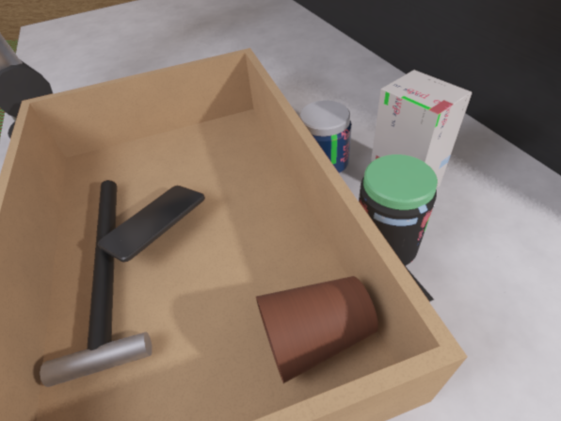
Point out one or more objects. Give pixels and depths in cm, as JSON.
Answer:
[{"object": "box", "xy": [420, 120], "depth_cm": 43.8}, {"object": "hammer", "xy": [100, 314], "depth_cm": 42.2}, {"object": "cup", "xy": [315, 322], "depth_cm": 33.8}, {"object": "phone", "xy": [150, 222], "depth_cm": 49.8}]

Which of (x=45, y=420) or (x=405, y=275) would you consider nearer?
(x=405, y=275)

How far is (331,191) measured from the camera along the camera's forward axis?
16.40 inches

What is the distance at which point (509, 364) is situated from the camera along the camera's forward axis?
0.377 m

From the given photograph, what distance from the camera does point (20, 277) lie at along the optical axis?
0.420m

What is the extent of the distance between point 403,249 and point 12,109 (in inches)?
27.04

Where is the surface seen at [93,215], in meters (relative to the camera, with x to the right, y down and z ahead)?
(-0.296, 0.007, 0.569)

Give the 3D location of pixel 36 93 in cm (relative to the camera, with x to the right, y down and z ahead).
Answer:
(-44.1, -21.1, 64.5)

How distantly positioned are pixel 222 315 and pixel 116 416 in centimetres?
14.7

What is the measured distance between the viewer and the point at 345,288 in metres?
0.362

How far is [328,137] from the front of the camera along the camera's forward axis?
52.9 centimetres

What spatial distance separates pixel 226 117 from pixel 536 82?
522 millimetres

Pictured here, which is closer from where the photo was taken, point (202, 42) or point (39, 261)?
point (39, 261)

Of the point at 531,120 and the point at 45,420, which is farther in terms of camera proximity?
the point at 531,120

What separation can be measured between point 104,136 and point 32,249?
11.12 inches

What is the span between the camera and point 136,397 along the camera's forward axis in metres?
0.380

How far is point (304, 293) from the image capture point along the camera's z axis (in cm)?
35.9

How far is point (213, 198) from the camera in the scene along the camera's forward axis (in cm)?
57.3
